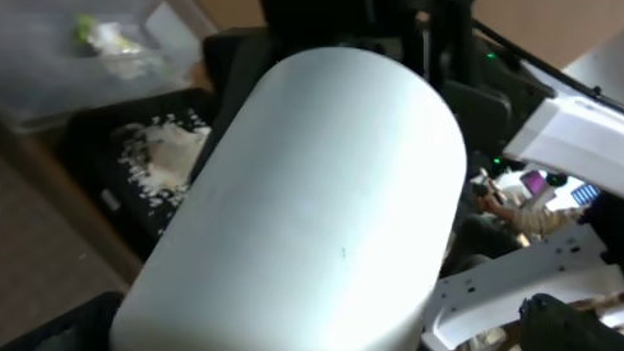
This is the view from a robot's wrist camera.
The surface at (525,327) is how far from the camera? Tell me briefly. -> The depth is 9.5 cm.
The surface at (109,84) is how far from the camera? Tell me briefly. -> The depth is 52.6 cm.
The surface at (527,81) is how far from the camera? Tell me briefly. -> The depth is 26.4 cm.
